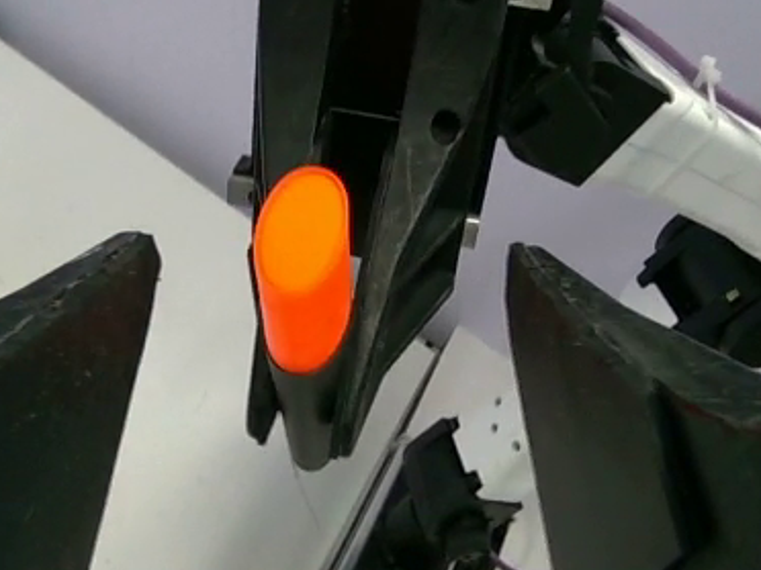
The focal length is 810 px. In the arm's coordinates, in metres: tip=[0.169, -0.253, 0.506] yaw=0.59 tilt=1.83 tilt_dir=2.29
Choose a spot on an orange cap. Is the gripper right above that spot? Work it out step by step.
Orange cap: at (301, 231)
Spot straight below the gripper: (325, 256)
Offset right in the picture ≈ -0.007 m
Offset up in the picture ≈ -0.001 m
Picture right, in the arm's axes = (cos(yaw), sin(yaw)) = (cos(0.59), sin(0.59)) = (0.831, 0.556)
Picture up, in the arm's axes = (-sin(yaw), cos(yaw)) = (-0.556, 0.831)
Move = offset right × picture right + offset up × picture up = -0.007 × (0.831, 0.556) + (-0.001) × (-0.556, 0.831) = (-0.005, -0.005) m
Goal = tip + move = (0.169, -0.253) + (-0.005, -0.005) = (0.164, -0.258) m
Length of the move = √((-0.005)² + (-0.005)²) = 0.007 m
Lined up (within 0.02 m)? 0.007 < 0.02, so yes
